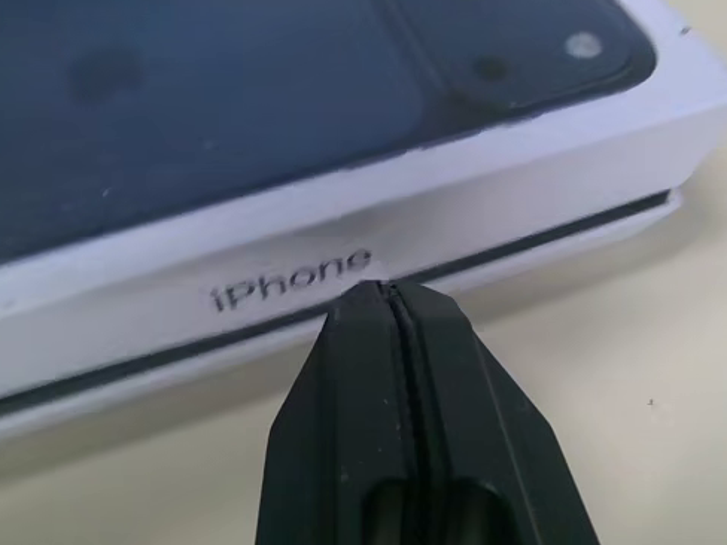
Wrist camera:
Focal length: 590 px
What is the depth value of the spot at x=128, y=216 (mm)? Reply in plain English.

The spot at x=128, y=216 is at a depth of 97 mm.

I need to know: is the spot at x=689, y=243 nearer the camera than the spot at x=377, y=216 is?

No

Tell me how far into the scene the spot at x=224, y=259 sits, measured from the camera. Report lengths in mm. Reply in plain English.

The spot at x=224, y=259 is at a depth of 98 mm.

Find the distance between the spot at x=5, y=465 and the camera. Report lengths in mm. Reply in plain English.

Looking through the camera, the spot at x=5, y=465 is about 120 mm away.

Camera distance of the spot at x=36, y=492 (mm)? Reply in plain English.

The distance between the lens and the spot at x=36, y=492 is 120 mm.

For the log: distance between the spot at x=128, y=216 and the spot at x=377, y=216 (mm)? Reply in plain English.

The spot at x=128, y=216 and the spot at x=377, y=216 sit about 42 mm from each other.

